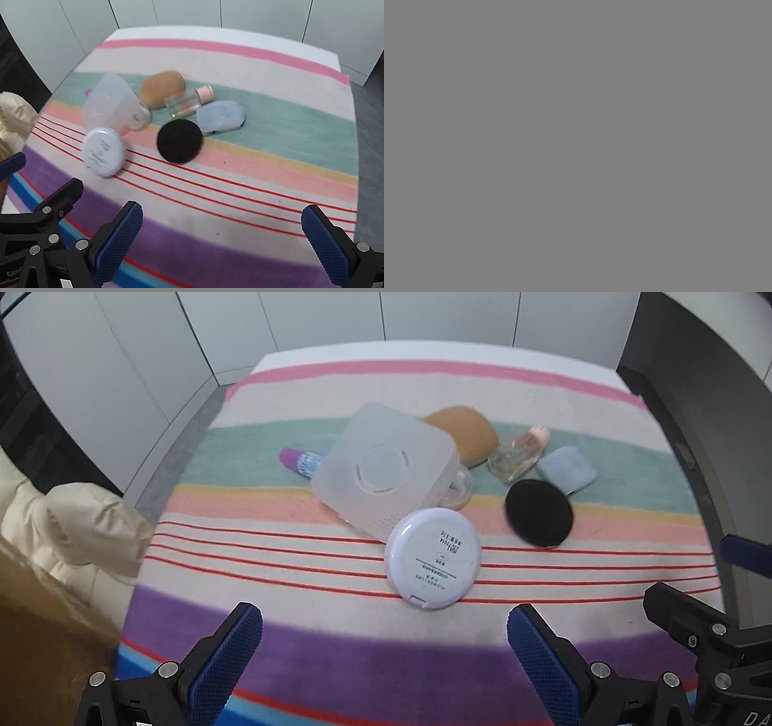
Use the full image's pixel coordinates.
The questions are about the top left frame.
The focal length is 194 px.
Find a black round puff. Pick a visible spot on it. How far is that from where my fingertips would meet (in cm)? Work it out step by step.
Where the fingertips would meet: at (221, 201), depth ≈ 12.9 cm
Black round puff: at (180, 141), depth ≈ 21.4 cm
Forward = object depth − fingertip depth = 21.4 − 12.9 = 8.5 cm
Right of the fingertips ≈ -4.6 cm
Down from the fingertips ≈ -4.5 cm
Straight-line distance = √(forward² + right² + down²) = √(8.5² + (-4.6)² + (-4.5)²) = 10.7 cm
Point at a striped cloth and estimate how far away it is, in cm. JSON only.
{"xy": [251, 83], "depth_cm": 26.2}
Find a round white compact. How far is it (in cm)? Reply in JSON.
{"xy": [103, 152], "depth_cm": 18.7}
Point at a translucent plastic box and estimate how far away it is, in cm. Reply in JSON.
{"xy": [109, 105], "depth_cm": 20.3}
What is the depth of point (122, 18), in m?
1.085
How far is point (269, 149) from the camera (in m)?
0.214
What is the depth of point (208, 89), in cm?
23.0
